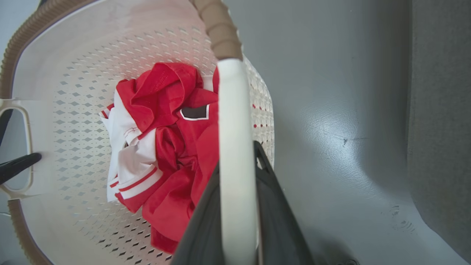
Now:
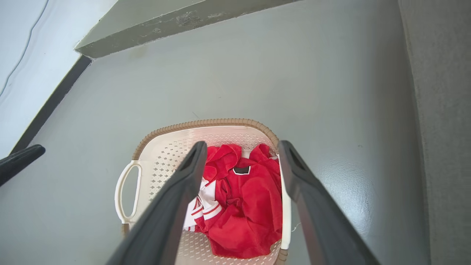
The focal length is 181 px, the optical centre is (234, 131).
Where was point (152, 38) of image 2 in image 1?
out of view
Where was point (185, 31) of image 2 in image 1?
out of view
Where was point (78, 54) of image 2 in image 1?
out of view
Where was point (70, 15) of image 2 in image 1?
out of view
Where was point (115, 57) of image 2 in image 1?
out of view
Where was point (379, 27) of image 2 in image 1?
out of view
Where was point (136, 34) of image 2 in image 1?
out of view
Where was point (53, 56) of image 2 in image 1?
out of view
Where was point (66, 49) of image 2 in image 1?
out of view
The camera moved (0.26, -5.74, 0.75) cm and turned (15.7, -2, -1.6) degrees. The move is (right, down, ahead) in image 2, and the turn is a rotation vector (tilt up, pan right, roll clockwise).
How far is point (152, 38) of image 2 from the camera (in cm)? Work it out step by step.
Same point in image 1: out of view, so can't triangulate
Depth ≈ 64.4 cm
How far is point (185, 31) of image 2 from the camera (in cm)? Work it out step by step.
Same point in image 1: out of view, so can't triangulate
Depth ≈ 59.9 cm
